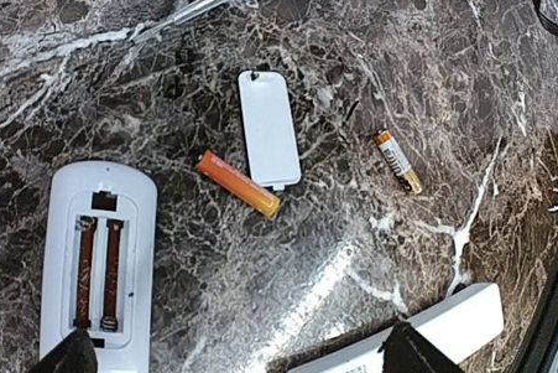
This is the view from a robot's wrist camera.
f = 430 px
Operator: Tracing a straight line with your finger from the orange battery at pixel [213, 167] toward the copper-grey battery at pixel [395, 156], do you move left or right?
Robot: Right.
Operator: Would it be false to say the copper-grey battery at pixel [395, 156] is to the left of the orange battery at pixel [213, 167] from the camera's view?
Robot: Yes.
